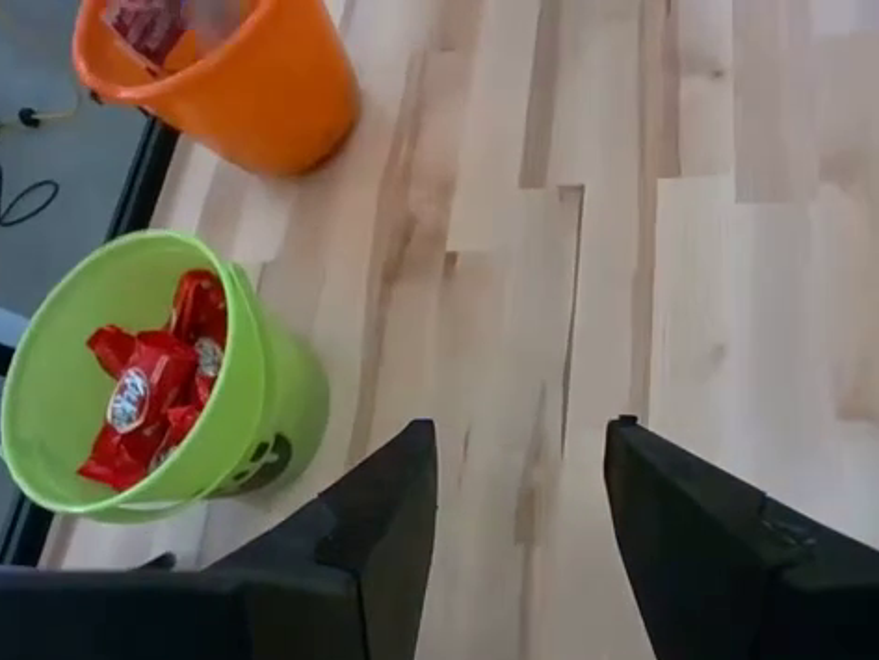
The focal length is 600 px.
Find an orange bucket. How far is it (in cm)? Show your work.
Pixel: (262, 99)
Edges: (88, 87), (355, 87)
Apparent size = 355 - 88 = 267 px
True size ~ 16.8 cm
Distance from the camera = focal length * true size / apparent size = 600 * 16.8 / 267 = 37.8 cm
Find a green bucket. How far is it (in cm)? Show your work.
Pixel: (249, 445)
Edges: (33, 500), (260, 308)
Apparent size = sqrt((260 - 33)**2 + (500 - 308)**2) = 297 px
True size ~ 13.9 cm
Distance from the camera = focal length * true size / apparent size = 600 * 13.9 / 297 = 28.1 cm
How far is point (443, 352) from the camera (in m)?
0.369
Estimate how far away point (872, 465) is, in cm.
27.6
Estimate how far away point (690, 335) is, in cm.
32.4
